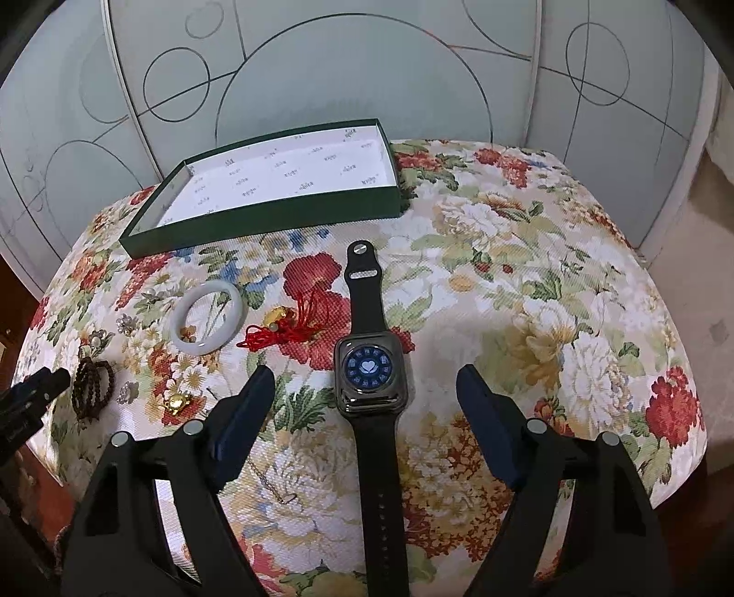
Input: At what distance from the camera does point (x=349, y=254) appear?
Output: Its depth is about 8.8 inches.
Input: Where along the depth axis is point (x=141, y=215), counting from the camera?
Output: I'd say 10.7 inches.
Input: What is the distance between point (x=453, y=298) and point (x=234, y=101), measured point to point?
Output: My estimate is 17.7 inches.
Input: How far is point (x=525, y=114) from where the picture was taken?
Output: 14.1 inches from the camera.
